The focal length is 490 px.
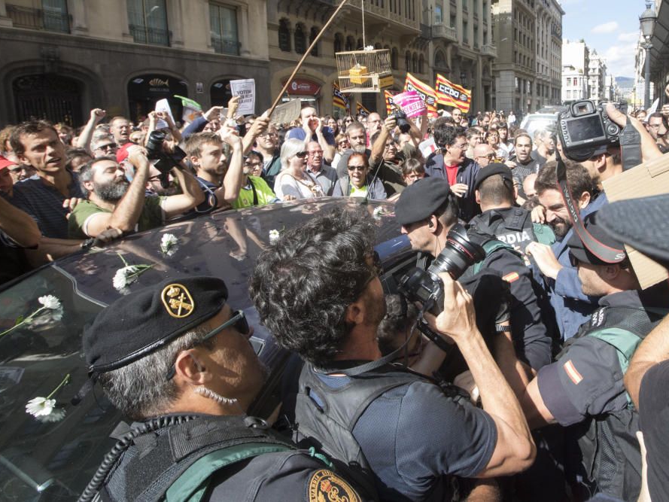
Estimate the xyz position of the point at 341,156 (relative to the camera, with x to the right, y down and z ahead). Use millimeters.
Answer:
(92, -1307, 6732)

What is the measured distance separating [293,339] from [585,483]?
135 centimetres

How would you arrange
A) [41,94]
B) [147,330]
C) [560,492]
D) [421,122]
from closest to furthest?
[147,330], [560,492], [421,122], [41,94]

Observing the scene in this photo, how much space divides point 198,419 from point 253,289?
1.45 feet

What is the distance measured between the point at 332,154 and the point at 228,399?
22.7ft

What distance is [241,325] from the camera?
158 centimetres

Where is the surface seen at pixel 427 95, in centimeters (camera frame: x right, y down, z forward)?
(189, -315, 994)

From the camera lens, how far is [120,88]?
1555 centimetres

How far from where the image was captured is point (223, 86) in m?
19.1

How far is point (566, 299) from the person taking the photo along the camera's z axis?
2652 millimetres

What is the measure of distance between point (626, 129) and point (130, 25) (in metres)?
17.1

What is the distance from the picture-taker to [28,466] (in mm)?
1382

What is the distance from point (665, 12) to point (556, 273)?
22.2 meters

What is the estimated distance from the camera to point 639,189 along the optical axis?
1.35 meters

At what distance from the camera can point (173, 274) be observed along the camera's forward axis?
214 centimetres

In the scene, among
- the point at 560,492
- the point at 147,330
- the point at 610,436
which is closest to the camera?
the point at 147,330

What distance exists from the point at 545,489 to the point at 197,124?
250 inches

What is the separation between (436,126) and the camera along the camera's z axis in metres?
6.29

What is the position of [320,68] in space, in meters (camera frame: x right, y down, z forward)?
(-0.70, -8.95, 23.90)

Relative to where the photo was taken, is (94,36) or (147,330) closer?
(147,330)

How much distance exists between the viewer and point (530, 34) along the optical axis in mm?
64210

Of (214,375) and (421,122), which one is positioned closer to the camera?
(214,375)
